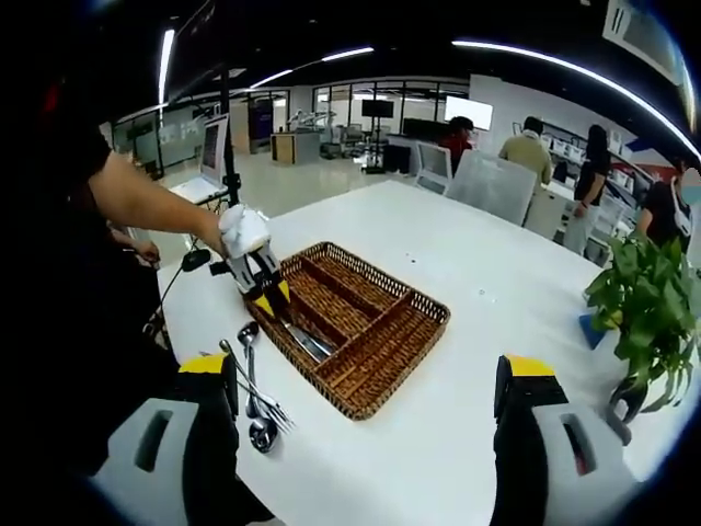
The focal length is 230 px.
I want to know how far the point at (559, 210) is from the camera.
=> 1.88 m
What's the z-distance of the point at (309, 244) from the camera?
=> 0.65 m
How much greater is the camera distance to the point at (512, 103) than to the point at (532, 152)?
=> 1.72 m
